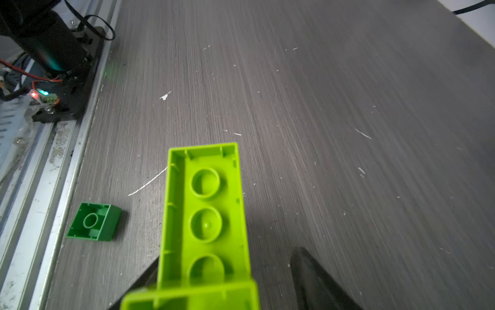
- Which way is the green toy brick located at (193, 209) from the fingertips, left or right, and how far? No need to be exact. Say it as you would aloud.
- Left by nineteen millimetres.
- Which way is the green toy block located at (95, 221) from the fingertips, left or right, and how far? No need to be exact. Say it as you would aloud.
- Left by one hundred fifty millimetres.
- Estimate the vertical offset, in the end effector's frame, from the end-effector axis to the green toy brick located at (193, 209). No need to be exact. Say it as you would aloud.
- Up by thirty-eight millimetres.
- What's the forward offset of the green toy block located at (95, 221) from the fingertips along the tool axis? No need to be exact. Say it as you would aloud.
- Seventy millimetres.
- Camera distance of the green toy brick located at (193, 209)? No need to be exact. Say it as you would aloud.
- Seventy-one millimetres.
